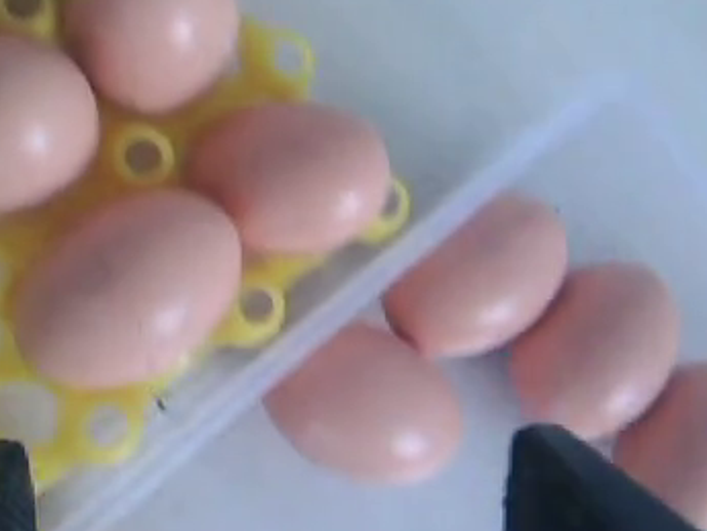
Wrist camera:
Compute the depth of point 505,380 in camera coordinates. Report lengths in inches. Looks like 13.1 inches.
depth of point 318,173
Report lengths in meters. Point 318,173 sits about 0.238 meters away.
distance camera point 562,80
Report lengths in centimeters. 34.7 centimeters or so.
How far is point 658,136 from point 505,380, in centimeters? It's about 10.3 centimeters.
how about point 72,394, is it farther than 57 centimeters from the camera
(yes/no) No
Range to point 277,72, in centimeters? 25.9 centimeters or so.
